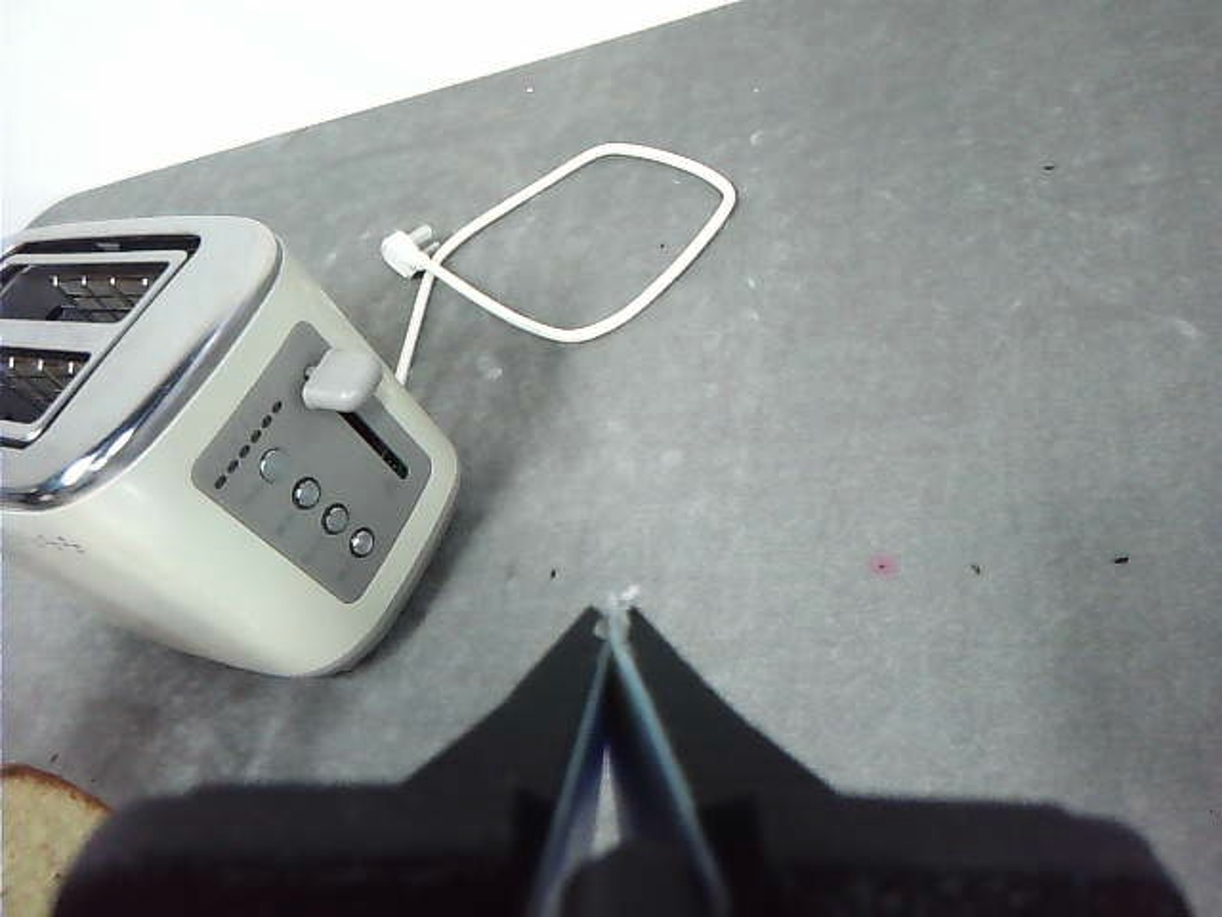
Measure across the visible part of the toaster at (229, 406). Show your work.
Actual size ≈ 20.4 cm
Edge pixels: (229, 218), (229, 663)
Apparent size = 663 - 218 = 445 px
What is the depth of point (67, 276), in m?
0.41
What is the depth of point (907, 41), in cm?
59.1
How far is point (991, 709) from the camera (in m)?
0.32
